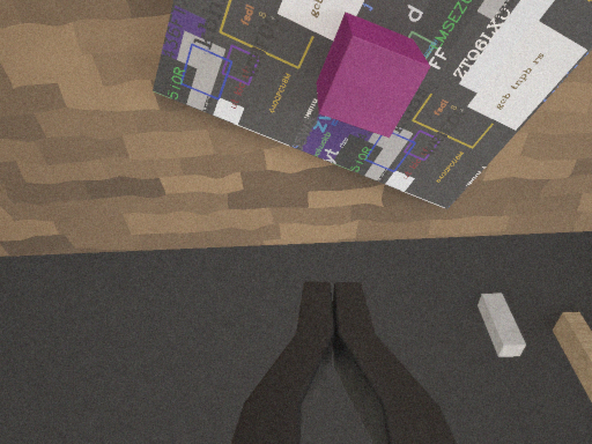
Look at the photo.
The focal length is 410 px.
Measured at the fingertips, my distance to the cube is 4.9 inches.
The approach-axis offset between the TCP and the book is 6.5 inches.
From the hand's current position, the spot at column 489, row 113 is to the right.
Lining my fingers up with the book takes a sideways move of 3.3 inches to the right.
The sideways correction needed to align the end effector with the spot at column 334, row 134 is 0.5 inches to the right.
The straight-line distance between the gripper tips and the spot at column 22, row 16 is 9.7 inches.
